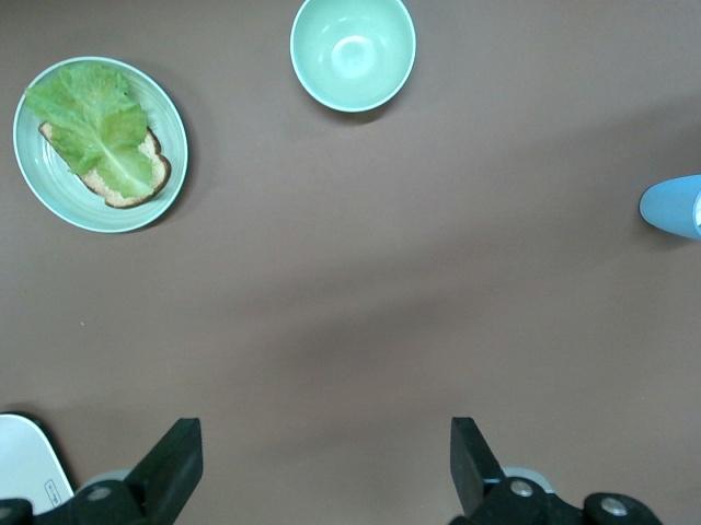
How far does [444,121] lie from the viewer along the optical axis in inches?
20.44

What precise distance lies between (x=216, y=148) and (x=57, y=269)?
10.29 inches

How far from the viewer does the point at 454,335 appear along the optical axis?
572mm

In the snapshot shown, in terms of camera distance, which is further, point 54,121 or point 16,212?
point 16,212

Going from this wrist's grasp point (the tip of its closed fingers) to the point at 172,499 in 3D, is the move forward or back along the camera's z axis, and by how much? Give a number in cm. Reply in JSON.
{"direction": "back", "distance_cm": 3.7}

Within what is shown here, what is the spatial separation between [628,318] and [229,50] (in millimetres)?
620

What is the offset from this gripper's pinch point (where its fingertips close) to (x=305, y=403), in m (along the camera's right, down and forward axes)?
(-0.057, 0.126, 0.421)

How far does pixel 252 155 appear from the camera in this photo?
521 millimetres

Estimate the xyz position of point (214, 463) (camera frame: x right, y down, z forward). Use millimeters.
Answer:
(-199, 280, 601)

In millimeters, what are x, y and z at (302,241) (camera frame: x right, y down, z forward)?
(-65, -33, 543)

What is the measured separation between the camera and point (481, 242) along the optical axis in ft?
1.802

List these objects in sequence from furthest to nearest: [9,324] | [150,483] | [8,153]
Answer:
[9,324] → [8,153] → [150,483]

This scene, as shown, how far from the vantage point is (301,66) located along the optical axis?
0.468m

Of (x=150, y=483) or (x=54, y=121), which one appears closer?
(x=150, y=483)

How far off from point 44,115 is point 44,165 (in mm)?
65

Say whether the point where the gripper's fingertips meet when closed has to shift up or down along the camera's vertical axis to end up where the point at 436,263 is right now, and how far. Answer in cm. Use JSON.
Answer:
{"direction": "up", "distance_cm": 6.8}

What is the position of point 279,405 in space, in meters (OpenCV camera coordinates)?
(-0.103, 0.191, 0.586)

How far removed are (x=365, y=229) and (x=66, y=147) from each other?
14.38 inches

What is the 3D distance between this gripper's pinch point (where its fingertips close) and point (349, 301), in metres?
0.396

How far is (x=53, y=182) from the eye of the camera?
508 millimetres

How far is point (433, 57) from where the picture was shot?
0.505 metres

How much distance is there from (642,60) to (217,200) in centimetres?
54.8

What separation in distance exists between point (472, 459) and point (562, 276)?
1.656 ft

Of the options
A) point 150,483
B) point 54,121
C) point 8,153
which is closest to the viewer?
point 150,483

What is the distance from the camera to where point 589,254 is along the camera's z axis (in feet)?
1.824

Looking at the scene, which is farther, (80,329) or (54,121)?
(80,329)

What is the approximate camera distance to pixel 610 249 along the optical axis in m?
0.556
